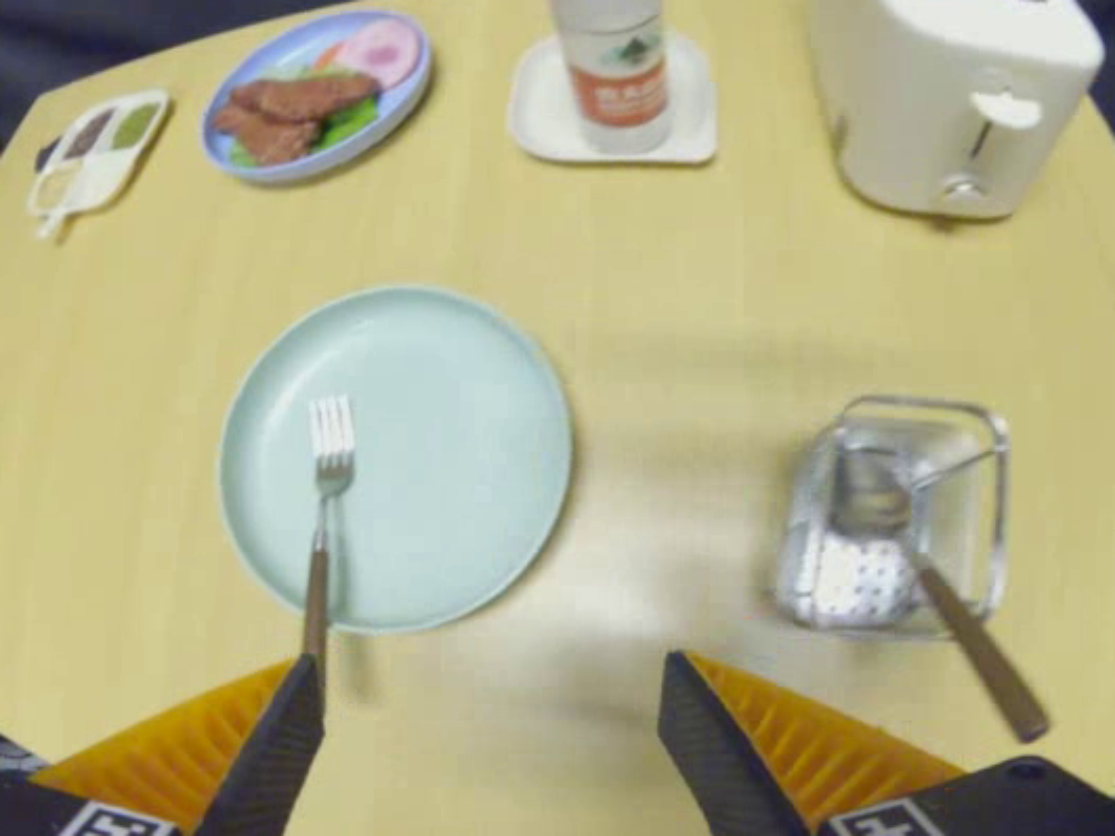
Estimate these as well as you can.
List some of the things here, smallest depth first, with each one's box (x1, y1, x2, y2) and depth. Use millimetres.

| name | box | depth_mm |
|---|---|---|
| metal wire basket | [773, 395, 1008, 636] | 273 |
| spoon with brown handle | [832, 447, 1050, 744] | 274 |
| light blue plate | [216, 286, 571, 632] | 351 |
| silver fork | [302, 395, 355, 685] | 370 |
| white square plate | [506, 32, 718, 166] | 434 |
| brown meat | [233, 113, 321, 166] | 457 |
| brown meat | [233, 71, 380, 124] | 459 |
| blue oval plate | [199, 8, 435, 187] | 521 |

